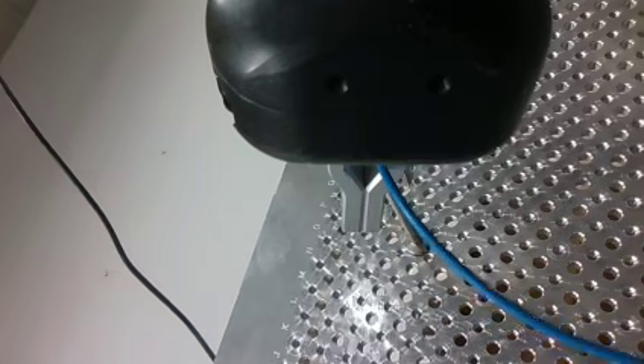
From the lens, pixel <378, 332> is about 31 cm away.
The distance separating pixel <84, 287> and pixel <208, 287> is roughly 37 cm.
Checking pixel <102, 246> against pixel <591, 140>, the farther from the camera turns out to be pixel <102, 246>.
The segment joining pixel <102, 246> and pixel <378, 332> has a length of 128 cm.
The distance separating pixel <161, 275> and pixel <187, 261> is roughly 9 cm.
Measured from the camera, pixel <161, 275> is 135 cm away.
